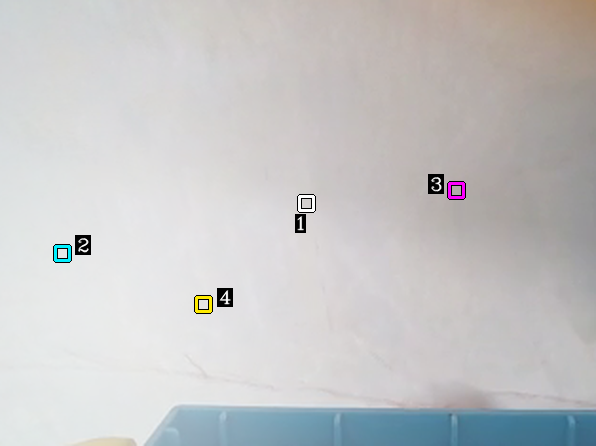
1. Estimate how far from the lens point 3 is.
17.9 centimeters
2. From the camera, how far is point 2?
20.3 centimeters
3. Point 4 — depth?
19.4 centimeters
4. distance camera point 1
18.8 centimeters
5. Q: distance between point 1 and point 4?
3.7 centimeters
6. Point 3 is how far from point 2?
10.4 centimeters
